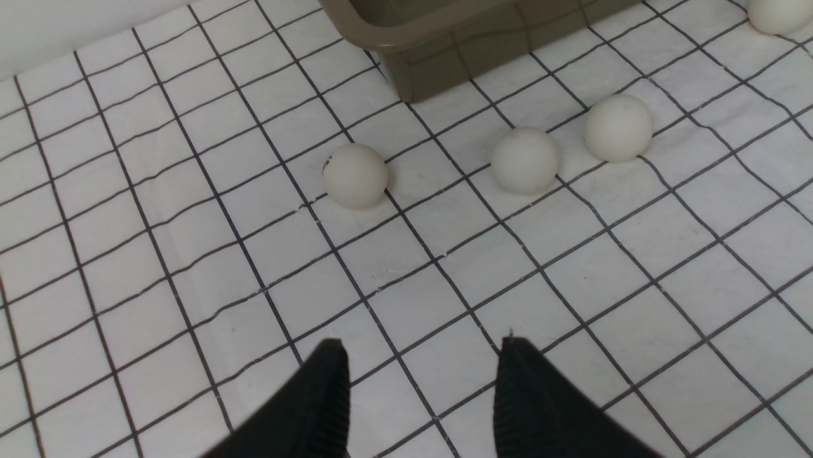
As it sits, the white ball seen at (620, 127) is 33 millimetres tall.
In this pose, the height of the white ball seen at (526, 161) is 34 millimetres.
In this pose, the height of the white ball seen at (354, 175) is 36 millimetres.
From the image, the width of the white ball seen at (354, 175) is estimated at 39 millimetres.
